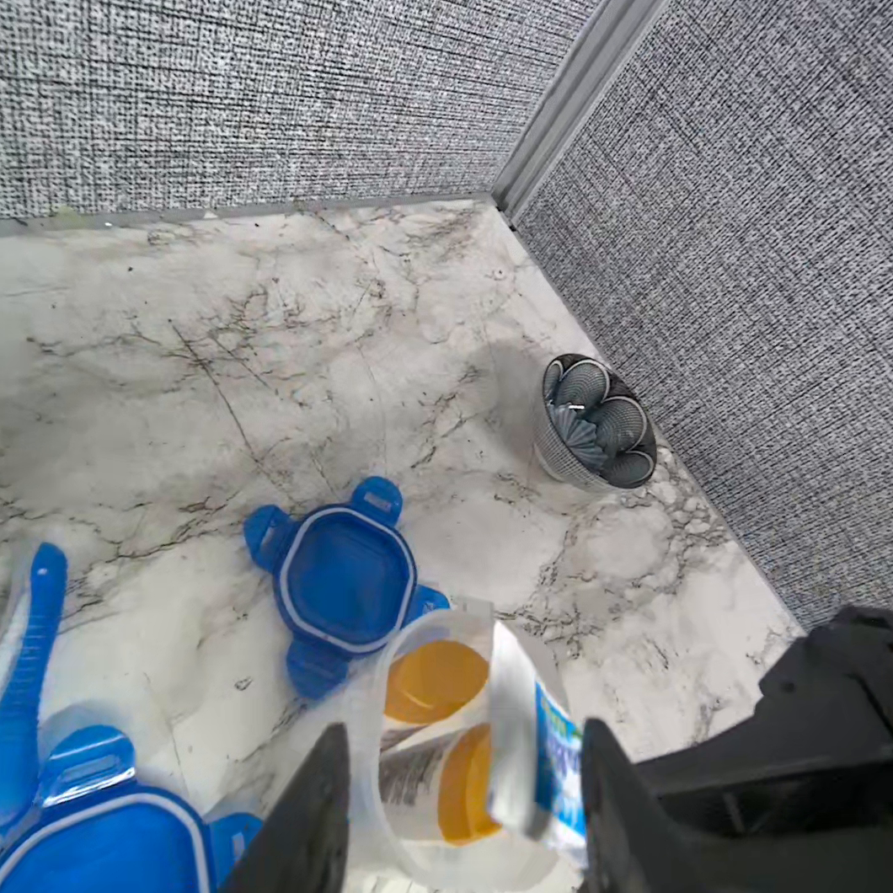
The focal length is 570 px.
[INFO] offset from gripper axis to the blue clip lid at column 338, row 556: left by 6.8 cm and down by 12.4 cm
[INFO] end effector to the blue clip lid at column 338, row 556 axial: 20.0 cm
